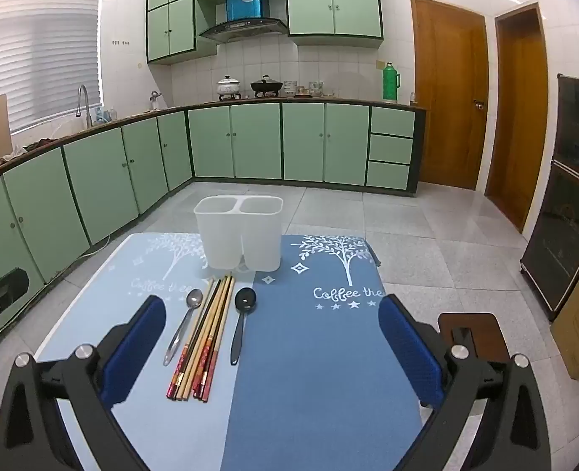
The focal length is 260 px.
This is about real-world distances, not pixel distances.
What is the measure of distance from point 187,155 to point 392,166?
1890mm

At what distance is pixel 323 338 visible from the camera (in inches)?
13.53

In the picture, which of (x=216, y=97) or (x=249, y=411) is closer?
(x=249, y=411)

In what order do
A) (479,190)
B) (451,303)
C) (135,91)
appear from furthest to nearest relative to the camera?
(479,190), (135,91), (451,303)

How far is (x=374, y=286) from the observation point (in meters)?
0.434

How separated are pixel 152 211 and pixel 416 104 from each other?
2.369 meters

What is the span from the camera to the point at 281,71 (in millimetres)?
2229

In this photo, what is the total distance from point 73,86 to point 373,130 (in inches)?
98.90

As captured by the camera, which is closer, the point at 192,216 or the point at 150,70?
the point at 192,216

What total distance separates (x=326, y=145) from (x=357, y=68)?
0.942 metres

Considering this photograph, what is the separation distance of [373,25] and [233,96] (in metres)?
1.458

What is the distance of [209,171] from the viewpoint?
2.395 metres

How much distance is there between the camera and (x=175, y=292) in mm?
416

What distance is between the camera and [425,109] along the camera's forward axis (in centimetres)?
166.6

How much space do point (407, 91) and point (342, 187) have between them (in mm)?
1217

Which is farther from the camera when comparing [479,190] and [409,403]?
[479,190]

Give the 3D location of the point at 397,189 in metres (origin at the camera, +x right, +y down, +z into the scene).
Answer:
(0.937, -0.391, 2.075)

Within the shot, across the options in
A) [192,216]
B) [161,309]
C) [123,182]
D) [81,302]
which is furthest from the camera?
[192,216]

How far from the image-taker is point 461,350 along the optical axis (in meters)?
0.066

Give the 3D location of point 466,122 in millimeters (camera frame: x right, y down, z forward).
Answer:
(1887, -1149, 2036)

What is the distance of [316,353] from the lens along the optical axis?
323mm

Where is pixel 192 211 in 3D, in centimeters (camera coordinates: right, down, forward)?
(-73.5, -17.7, 186.3)

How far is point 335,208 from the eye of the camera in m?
1.886
